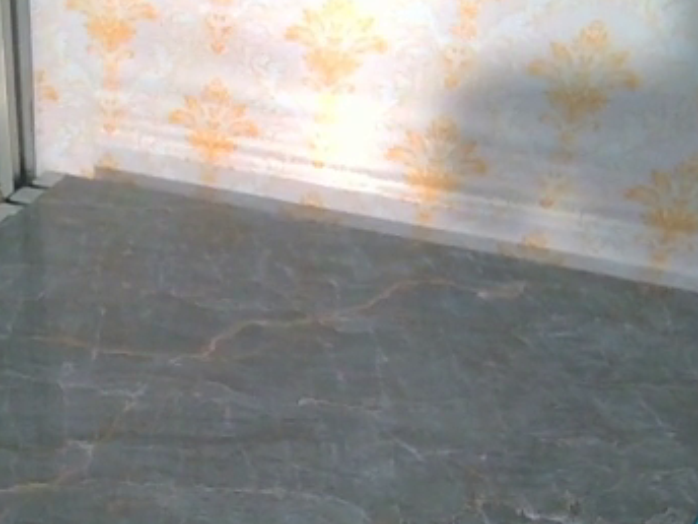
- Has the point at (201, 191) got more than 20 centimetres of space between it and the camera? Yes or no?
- Yes
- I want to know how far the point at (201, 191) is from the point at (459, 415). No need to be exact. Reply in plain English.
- My estimate is 26 centimetres.
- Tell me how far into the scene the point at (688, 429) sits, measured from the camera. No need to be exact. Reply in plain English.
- Depth: 35 centimetres.
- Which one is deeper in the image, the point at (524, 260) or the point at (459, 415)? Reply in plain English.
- Probably the point at (524, 260).
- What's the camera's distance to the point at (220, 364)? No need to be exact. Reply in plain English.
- 34 centimetres.
